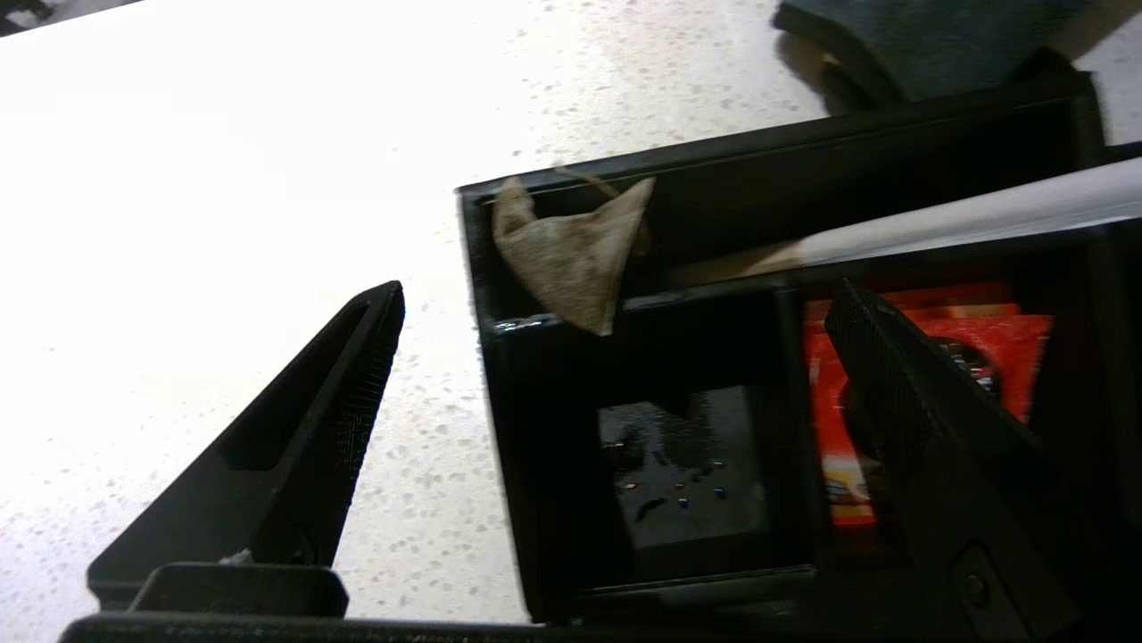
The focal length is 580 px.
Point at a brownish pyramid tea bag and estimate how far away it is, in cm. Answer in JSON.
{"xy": [572, 255], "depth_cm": 13.9}
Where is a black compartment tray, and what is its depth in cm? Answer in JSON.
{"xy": [500, 403], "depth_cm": 15.4}
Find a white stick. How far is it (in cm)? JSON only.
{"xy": [963, 220], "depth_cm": 14.7}
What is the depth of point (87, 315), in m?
0.269
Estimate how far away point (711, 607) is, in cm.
14.9
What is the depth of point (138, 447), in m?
0.253
